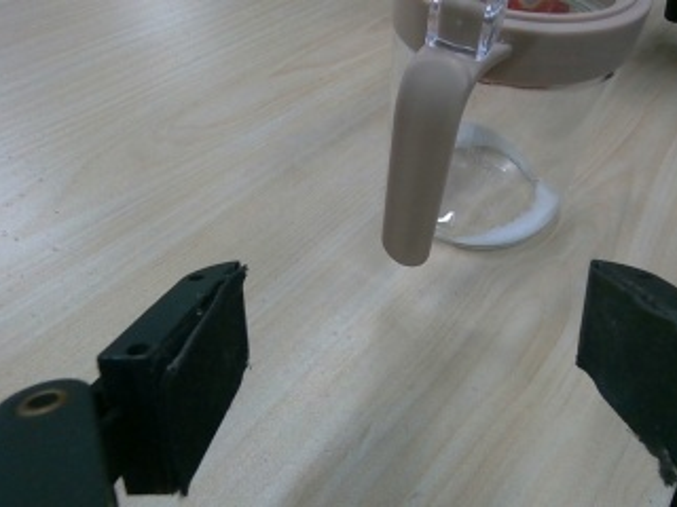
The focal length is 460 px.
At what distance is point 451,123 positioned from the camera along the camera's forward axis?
11.8 cm

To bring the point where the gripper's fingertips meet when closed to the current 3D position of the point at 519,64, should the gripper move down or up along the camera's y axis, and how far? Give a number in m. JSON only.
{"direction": "up", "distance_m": 0.060}

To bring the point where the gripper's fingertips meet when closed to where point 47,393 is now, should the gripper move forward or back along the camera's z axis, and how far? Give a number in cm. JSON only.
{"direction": "back", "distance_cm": 4.2}

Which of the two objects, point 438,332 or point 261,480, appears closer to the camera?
point 261,480

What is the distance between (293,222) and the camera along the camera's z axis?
0.21 metres

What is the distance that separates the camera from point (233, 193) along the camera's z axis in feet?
0.72

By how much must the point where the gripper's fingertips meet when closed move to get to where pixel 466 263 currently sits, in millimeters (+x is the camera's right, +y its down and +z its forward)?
(34, -4, 76)

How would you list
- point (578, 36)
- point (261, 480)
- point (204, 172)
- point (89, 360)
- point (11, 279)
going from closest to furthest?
point (578, 36), point (261, 480), point (89, 360), point (11, 279), point (204, 172)

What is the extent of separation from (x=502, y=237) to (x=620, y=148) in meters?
0.11

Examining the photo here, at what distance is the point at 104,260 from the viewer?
7.66 inches

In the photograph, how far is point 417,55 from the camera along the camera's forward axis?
118 mm

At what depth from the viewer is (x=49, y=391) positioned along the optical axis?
70mm

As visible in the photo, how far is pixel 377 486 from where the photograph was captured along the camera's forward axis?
13.5 centimetres

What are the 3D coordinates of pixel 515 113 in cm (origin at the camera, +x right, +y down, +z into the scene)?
(5.6, -4.4, 14.0)

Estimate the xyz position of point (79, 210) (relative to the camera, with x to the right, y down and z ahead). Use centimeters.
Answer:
(-11.4, -1.9, 21.3)

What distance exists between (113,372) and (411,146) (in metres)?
0.09

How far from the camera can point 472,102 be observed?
13.8 cm

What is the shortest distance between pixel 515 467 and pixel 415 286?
7.3 cm

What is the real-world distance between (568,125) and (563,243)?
0.205ft

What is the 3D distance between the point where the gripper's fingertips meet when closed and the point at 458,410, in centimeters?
6.1

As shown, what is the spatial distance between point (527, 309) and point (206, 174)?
159 millimetres

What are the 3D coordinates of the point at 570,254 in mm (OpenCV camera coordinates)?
(99, 0, 188)

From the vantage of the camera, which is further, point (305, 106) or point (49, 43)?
point (49, 43)

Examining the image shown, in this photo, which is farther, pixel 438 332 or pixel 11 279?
pixel 11 279

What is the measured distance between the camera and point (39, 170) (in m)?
0.23

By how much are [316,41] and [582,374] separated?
267 millimetres

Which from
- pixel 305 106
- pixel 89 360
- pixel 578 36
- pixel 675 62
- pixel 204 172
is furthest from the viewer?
pixel 675 62
